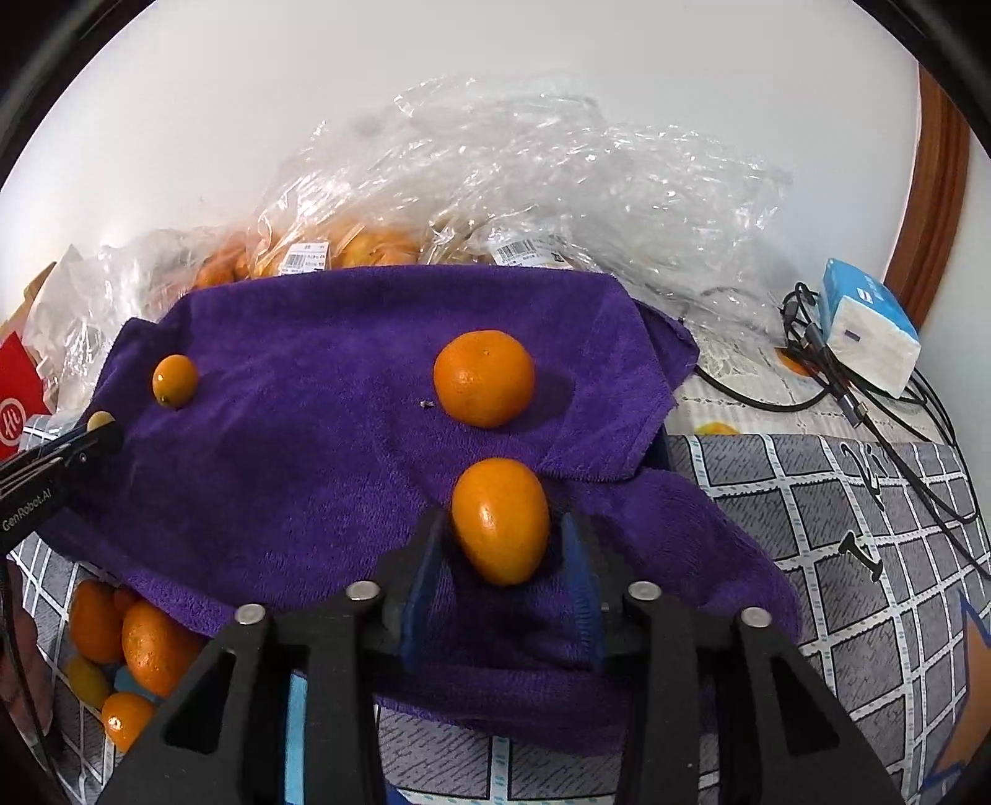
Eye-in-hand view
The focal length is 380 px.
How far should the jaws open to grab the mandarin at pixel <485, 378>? 0.042 m.
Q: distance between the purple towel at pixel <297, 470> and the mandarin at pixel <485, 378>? 0.092 m.
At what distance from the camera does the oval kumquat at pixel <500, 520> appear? 0.105 m.
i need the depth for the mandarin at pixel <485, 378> 0.146 m.
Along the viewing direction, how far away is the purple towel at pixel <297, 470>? 0.150 m.
